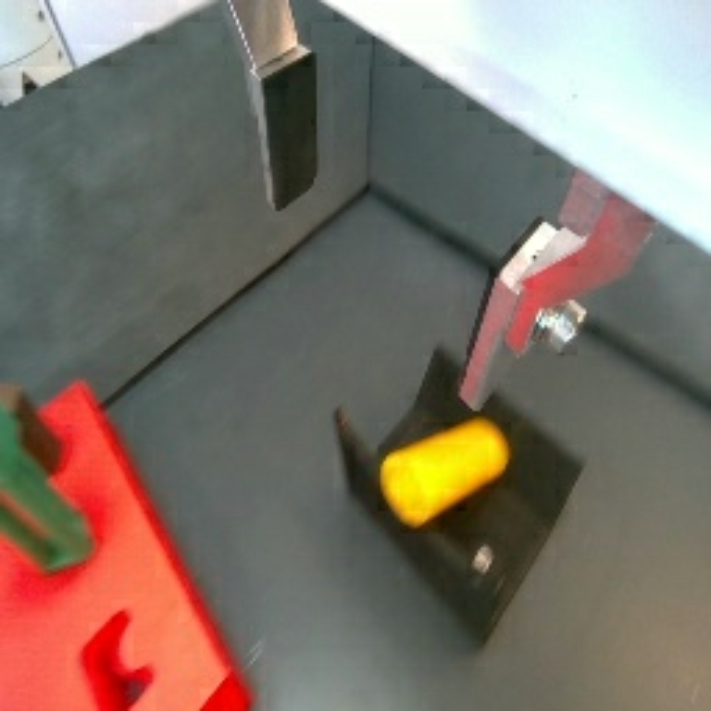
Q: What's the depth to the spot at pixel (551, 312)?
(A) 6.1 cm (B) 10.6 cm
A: (B)
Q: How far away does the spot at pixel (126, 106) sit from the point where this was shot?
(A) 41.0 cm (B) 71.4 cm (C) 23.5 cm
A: (A)
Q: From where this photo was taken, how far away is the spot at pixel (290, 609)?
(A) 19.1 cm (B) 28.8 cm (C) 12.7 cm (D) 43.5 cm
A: (B)
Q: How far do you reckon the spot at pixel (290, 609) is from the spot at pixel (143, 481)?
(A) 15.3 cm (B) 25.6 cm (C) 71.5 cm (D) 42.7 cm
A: (A)
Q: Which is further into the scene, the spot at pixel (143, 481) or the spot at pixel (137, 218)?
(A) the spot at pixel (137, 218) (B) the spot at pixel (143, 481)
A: (A)
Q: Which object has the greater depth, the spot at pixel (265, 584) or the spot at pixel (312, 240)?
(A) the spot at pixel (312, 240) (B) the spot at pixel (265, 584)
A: (A)
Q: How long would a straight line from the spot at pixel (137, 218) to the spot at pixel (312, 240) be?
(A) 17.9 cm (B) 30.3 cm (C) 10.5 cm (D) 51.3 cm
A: (A)
